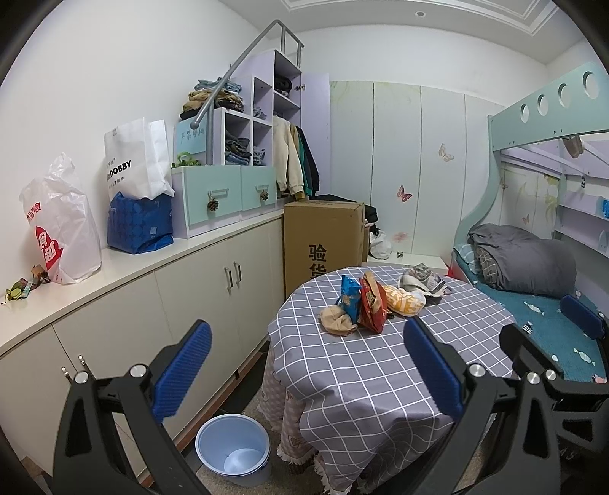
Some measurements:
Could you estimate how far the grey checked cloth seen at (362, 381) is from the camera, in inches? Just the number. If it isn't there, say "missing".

12.4

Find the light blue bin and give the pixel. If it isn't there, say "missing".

(233, 444)

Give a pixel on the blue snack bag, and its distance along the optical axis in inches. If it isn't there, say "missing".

(350, 301), 17.4 in

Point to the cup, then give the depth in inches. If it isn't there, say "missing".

missing

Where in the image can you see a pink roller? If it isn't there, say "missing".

missing

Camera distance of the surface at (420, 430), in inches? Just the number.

9.7

